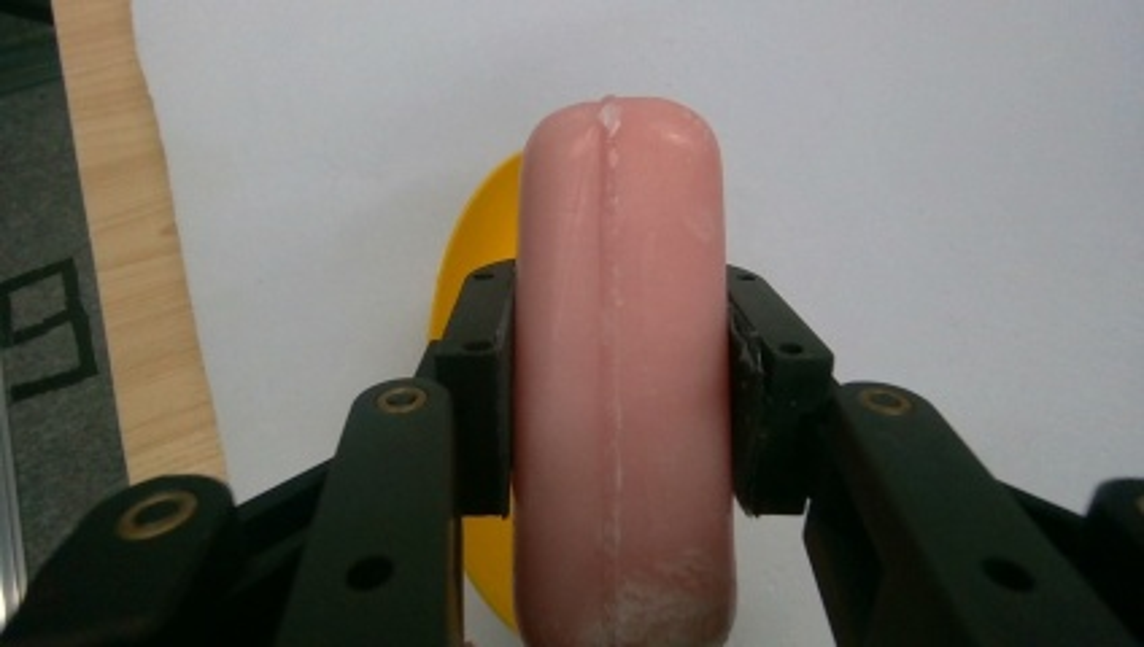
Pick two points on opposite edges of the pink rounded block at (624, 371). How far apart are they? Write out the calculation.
Physical size ≈ 2.8 cm
Endpoints: (517, 374), (728, 370)
Size in the image = sqrt((728 - 517)^2 + (374 - 370)^2) = 211 px
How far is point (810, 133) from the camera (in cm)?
22.7
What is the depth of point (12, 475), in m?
0.59
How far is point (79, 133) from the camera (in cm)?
21.6
